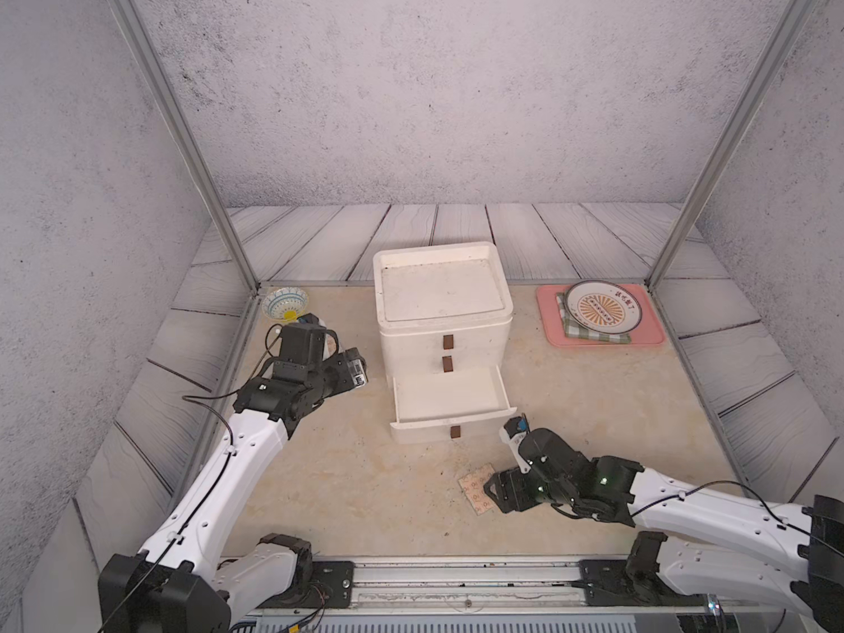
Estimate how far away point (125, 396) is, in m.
0.754
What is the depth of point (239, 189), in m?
1.047
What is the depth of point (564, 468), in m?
0.612
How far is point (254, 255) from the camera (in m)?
1.199
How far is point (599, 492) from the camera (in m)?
0.579
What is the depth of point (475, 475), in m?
0.868
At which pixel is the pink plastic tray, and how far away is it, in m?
(550, 323), 1.132 m
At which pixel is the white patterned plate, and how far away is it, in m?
(600, 306), 1.160 m
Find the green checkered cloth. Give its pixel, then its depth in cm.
(572, 328), 110.5 cm
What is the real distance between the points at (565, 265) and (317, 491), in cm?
88.5
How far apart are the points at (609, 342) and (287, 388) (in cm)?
82.8
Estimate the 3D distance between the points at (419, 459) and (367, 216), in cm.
62.0
